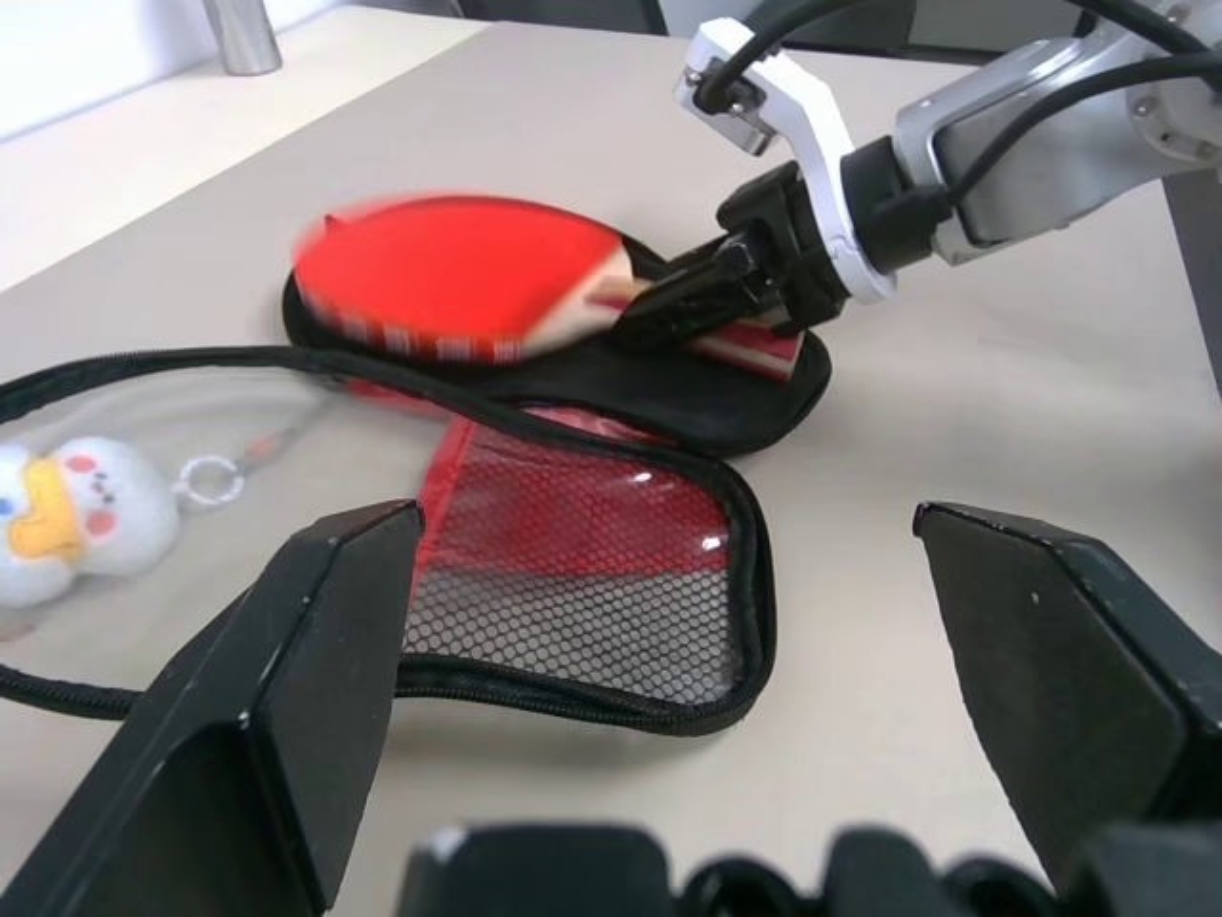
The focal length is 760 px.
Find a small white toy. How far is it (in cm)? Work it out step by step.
Position in the image: (86, 507)
Endpoints: (81, 438), (91, 573)
Size in pixels = sqrt((91 - 81)^2 + (573 - 438)^2) = 135 px
True size: about 4.2 cm
Distance = focal length * true size / size in pixels = 760 * 4.2 / 135 = 23.6 cm
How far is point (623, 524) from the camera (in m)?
0.261
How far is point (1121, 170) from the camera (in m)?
0.231
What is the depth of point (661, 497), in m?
0.268
